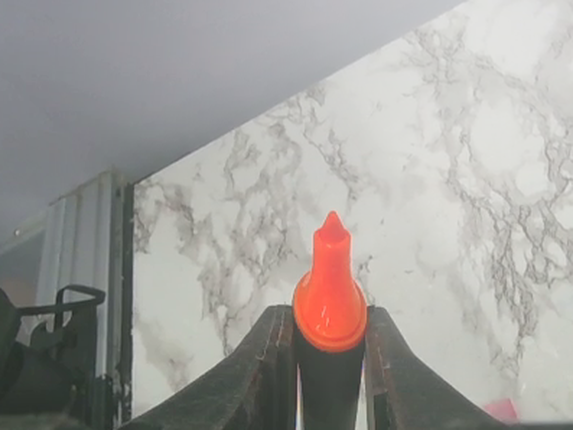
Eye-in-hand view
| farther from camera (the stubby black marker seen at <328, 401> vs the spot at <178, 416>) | The stubby black marker seen at <328, 401>. |
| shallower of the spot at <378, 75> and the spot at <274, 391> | The spot at <274, 391>. |
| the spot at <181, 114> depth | 65.5cm. |
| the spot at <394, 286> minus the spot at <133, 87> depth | -22.9cm. |
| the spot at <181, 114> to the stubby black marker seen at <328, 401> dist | 56.0cm. |
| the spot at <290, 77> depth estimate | 64.5cm. |
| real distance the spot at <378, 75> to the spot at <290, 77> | 12.2cm. |
